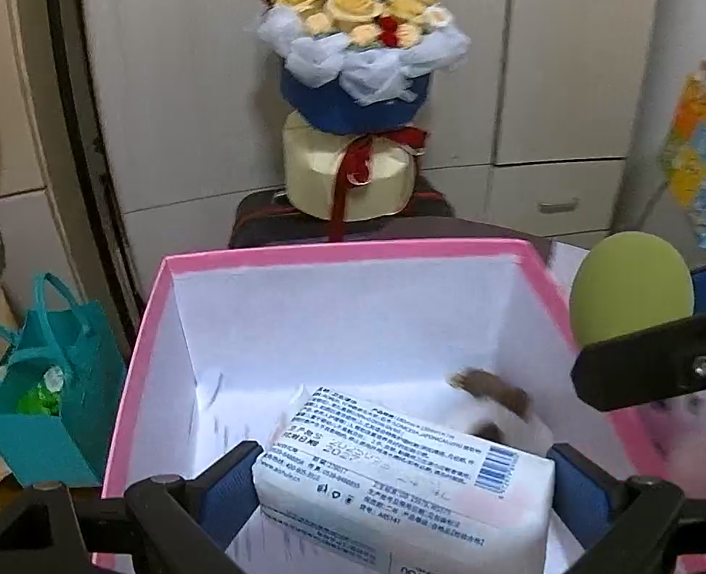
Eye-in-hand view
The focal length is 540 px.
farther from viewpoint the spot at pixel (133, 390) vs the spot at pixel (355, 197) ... the spot at pixel (355, 197)
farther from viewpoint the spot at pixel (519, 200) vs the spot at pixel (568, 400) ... the spot at pixel (519, 200)
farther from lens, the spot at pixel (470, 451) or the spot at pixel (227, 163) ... the spot at pixel (227, 163)
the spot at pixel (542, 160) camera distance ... 104 cm
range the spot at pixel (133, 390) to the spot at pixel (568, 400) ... 20 cm
